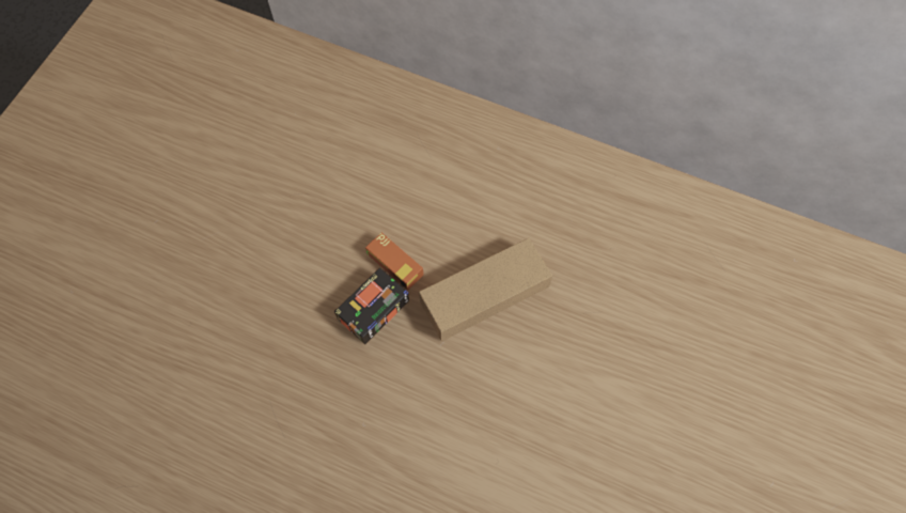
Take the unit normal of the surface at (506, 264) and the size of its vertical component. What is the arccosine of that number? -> 0 deg
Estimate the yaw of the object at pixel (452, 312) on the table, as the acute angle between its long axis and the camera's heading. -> 62 deg
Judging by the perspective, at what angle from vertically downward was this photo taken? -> 24 deg
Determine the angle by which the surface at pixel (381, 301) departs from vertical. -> 90 deg
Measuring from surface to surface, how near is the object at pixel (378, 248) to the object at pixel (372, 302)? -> 0.7 cm
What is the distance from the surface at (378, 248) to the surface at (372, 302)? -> 6.6 cm
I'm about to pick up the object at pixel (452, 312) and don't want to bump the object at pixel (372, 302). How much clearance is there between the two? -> 1.2 cm
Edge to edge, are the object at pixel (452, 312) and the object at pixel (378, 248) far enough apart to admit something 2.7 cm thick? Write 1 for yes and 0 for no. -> 0
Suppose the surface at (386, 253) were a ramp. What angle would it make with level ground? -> 0 deg
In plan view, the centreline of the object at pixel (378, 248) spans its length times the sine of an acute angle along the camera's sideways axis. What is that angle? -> 47 deg
